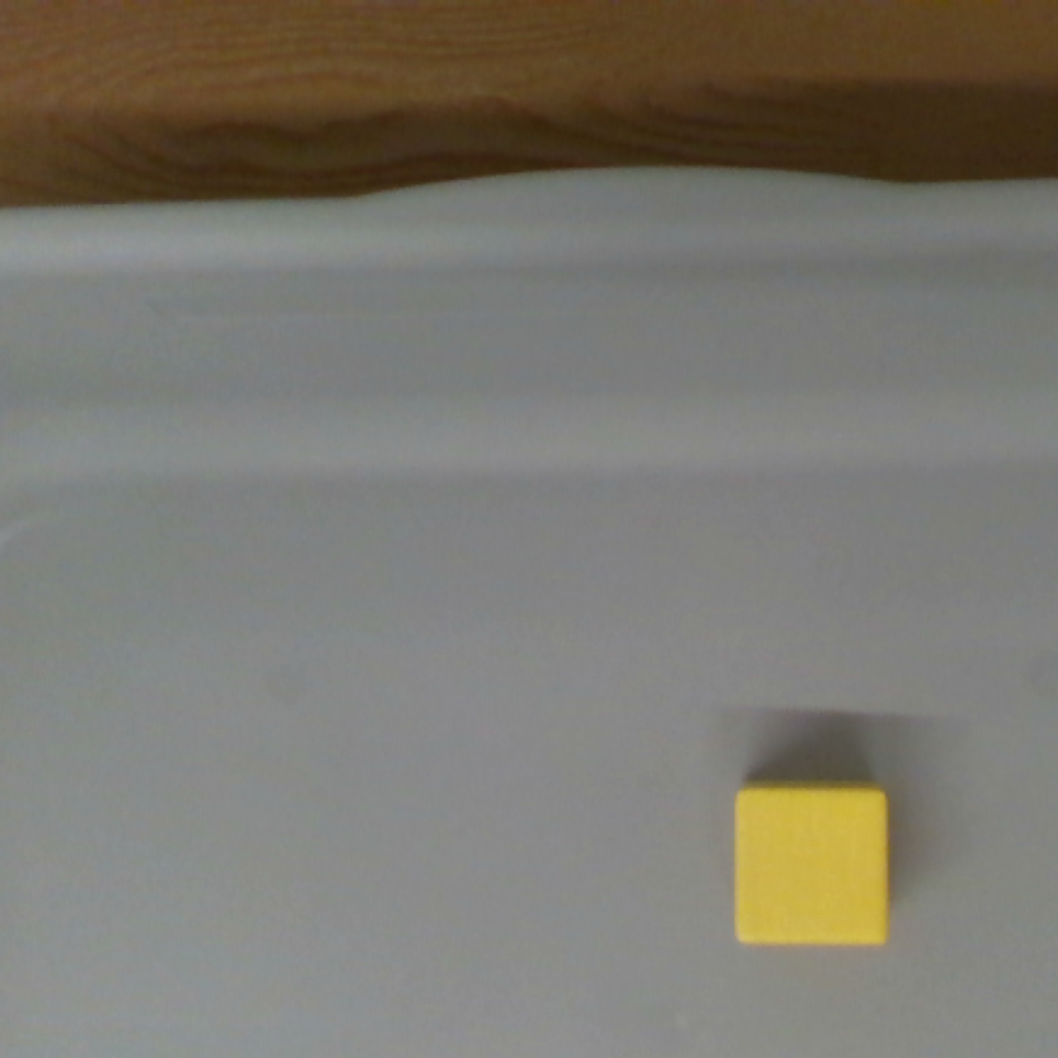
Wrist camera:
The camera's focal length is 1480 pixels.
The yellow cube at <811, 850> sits 0.431 metres from the camera.
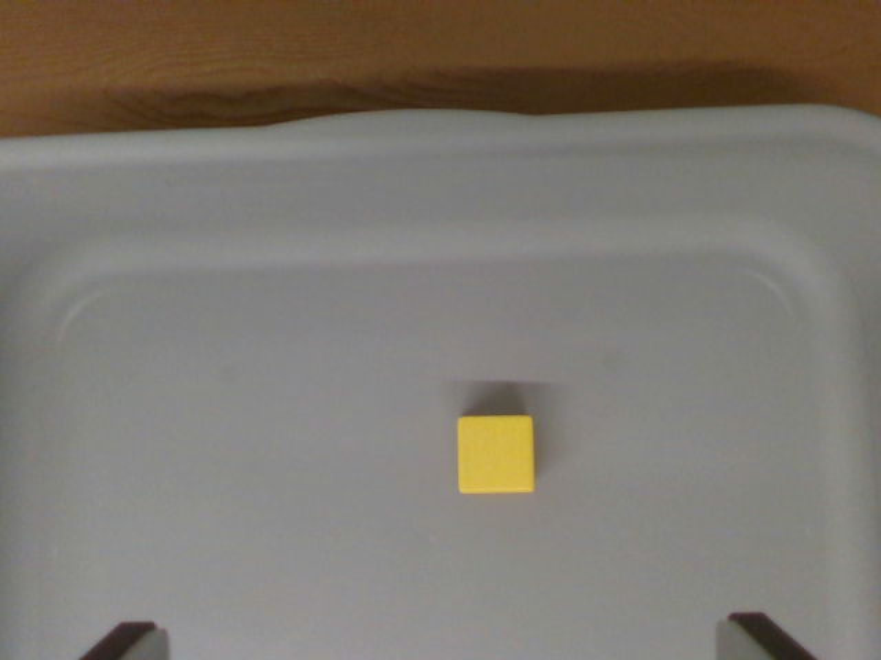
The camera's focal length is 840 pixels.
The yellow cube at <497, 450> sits 0.490 metres from the camera.
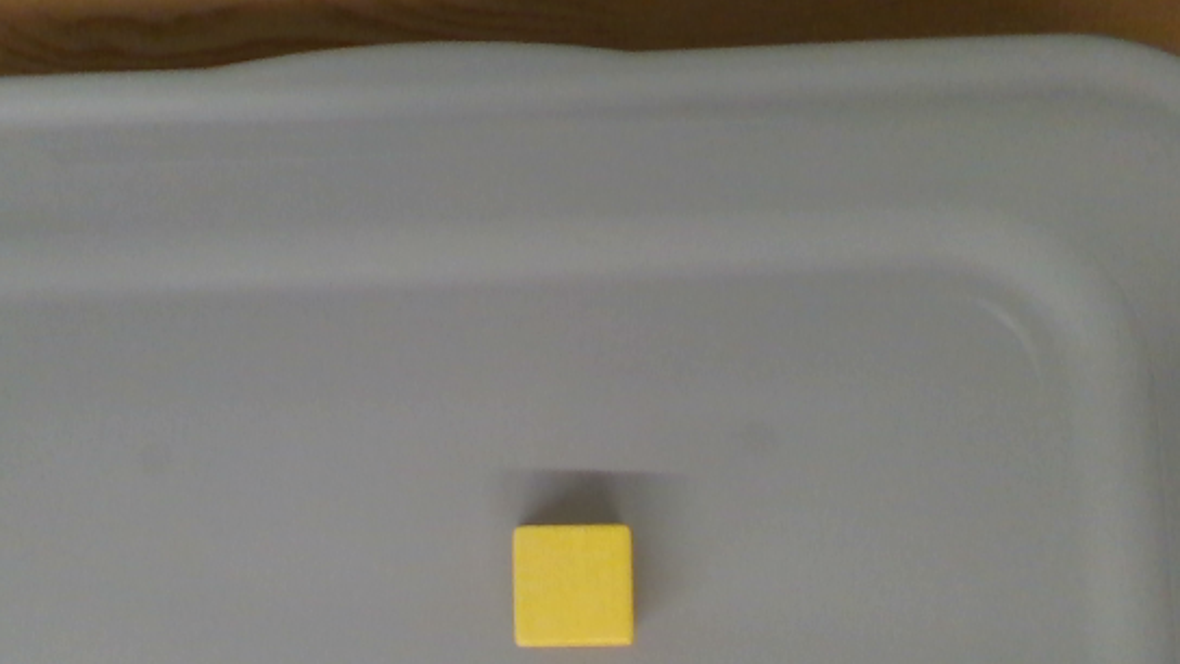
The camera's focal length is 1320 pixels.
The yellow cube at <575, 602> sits 0.491 metres from the camera.
